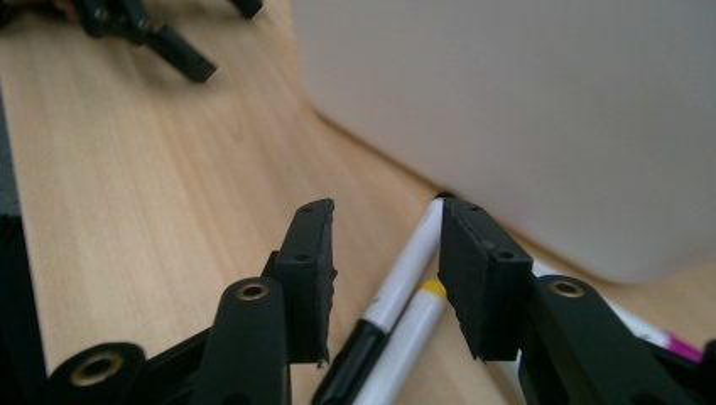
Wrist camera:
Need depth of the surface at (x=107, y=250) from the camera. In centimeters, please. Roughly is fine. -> About 19 cm
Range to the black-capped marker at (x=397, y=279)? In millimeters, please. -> About 185 mm
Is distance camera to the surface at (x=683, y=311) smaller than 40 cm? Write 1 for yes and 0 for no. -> 1
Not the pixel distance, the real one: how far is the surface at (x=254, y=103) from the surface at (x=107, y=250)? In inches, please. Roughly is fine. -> About 5 in
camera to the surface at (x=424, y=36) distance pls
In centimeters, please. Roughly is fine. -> About 15 cm
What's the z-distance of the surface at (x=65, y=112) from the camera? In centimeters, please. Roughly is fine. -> About 24 cm
